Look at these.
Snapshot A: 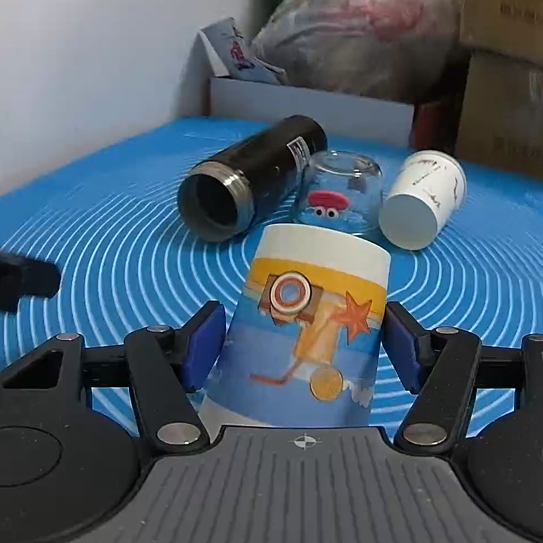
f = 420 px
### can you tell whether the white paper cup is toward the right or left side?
right

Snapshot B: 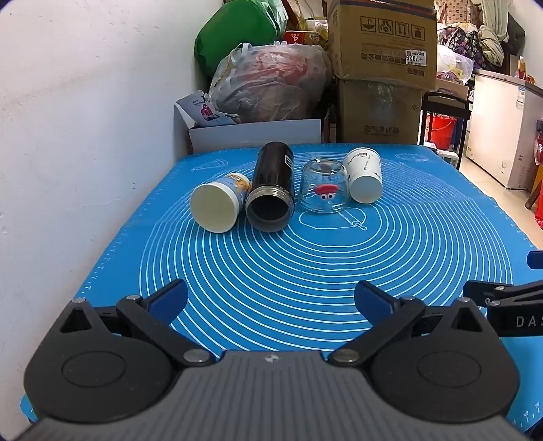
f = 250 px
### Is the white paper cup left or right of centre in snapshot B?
right

